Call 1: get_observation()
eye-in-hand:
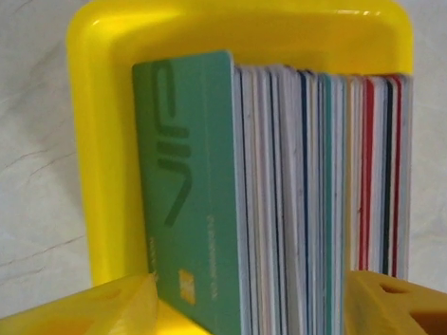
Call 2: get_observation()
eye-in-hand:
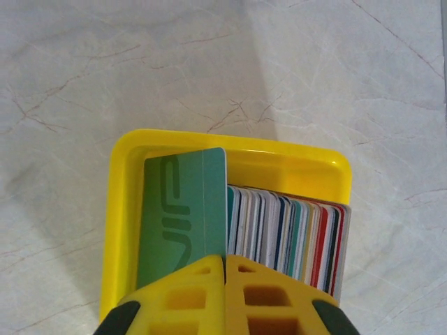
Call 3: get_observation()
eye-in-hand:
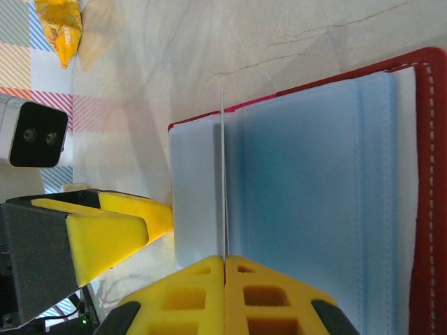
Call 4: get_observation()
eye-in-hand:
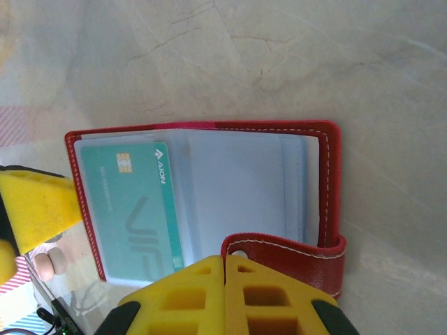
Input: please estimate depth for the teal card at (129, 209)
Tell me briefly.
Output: I'd say 6.0 inches.
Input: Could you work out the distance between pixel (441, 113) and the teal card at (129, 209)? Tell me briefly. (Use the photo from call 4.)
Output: 5.6 inches or so.
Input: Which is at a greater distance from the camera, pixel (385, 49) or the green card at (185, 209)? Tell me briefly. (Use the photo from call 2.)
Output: That would be pixel (385, 49).
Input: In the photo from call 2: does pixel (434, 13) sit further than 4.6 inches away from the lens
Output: yes
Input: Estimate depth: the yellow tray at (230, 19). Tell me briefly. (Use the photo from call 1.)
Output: I'd estimate 4.0 inches.
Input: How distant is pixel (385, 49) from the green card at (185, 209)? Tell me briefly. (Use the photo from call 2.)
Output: About 5.9 inches apart.
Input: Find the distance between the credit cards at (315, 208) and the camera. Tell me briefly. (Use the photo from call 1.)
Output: I'd estimate 4.0 inches.
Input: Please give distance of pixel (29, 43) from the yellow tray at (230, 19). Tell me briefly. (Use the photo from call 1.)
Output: It comes to 3.0 inches.
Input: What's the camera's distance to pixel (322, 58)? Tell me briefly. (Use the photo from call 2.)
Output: Somewhere near 5.9 inches.
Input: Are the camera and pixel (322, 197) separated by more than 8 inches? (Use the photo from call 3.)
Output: no
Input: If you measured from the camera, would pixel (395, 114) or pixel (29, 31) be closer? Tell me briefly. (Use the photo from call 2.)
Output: That would be pixel (29, 31).
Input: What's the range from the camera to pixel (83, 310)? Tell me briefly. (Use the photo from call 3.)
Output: 19.9 inches or so.
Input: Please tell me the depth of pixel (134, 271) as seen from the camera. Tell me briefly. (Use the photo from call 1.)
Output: Its depth is about 5.1 inches.
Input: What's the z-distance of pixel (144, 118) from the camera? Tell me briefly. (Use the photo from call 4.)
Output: Close to 6.8 inches.
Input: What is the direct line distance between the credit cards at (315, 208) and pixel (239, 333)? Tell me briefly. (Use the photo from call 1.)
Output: Approximately 1.6 inches.
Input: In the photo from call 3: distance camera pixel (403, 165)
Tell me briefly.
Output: Pixel (403, 165) sits about 2.9 inches away.
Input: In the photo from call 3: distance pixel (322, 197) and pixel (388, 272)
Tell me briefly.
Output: Looks like 1.1 inches.
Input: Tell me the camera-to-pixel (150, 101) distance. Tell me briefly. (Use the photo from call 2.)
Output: Looks like 5.1 inches.
